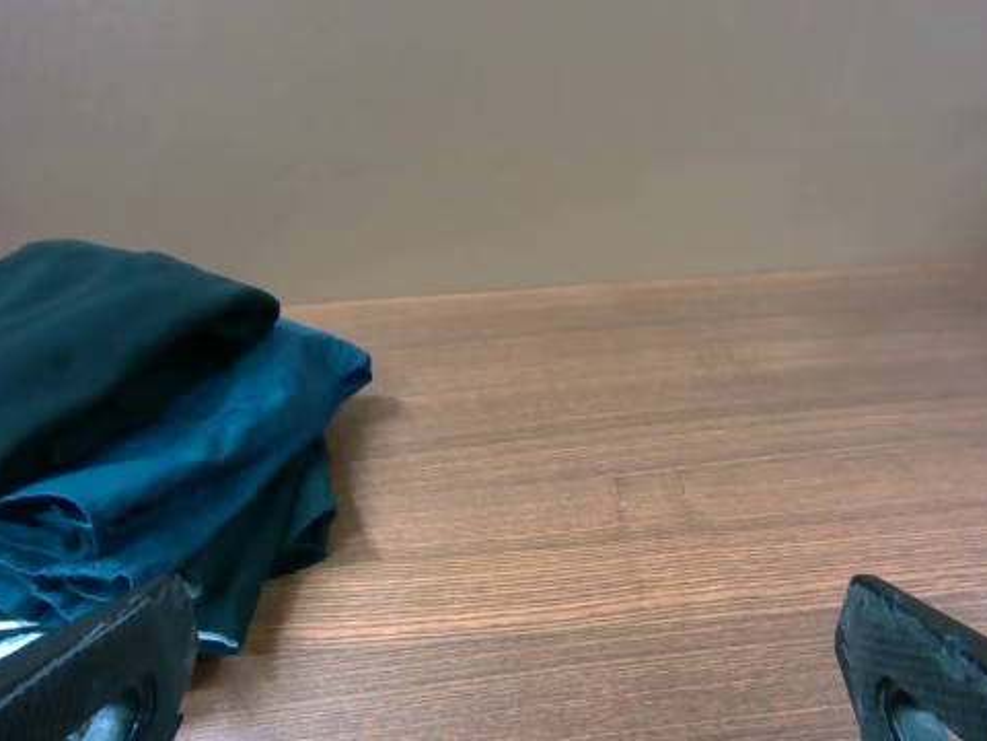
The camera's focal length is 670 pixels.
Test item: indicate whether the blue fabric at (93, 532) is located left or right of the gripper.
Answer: Pretty sure it's left.
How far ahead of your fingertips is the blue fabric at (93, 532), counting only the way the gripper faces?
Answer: 0.114 meters ahead.
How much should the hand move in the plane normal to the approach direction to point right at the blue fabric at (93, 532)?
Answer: Shift 0.151 meters left and 0.081 meters down.
